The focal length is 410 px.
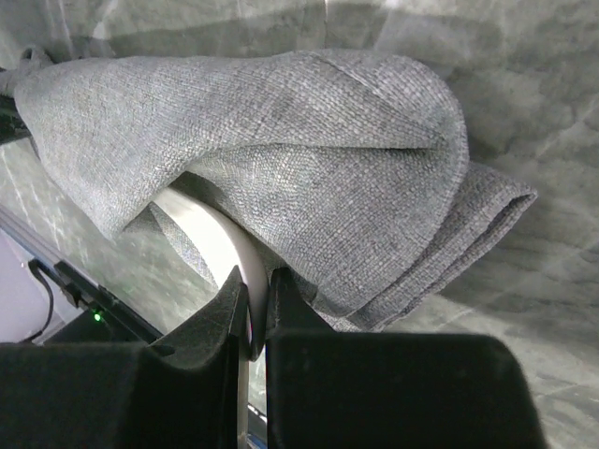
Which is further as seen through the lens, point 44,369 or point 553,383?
point 553,383

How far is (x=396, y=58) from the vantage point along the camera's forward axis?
9.2cm

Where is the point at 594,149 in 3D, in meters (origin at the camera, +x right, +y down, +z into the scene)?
(0.061, -0.016, 0.086)

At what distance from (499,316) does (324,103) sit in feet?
0.28

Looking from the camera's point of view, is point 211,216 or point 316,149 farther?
point 211,216

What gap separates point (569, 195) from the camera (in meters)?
0.09

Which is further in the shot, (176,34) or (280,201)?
(176,34)

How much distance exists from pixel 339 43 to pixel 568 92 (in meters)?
0.05

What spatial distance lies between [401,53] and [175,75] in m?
0.07

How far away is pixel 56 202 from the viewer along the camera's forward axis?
0.34 m

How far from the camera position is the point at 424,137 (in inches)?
3.61

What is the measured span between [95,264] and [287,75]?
341mm

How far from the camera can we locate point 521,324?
12.2cm

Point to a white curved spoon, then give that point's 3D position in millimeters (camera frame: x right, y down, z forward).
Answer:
(220, 239), at (-28, 5, 142)

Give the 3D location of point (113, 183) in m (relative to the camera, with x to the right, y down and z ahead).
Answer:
(-0.068, -0.015, 0.146)

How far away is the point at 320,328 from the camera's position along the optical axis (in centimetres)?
8.6

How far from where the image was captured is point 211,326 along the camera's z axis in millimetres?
86

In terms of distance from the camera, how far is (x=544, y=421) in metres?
0.14
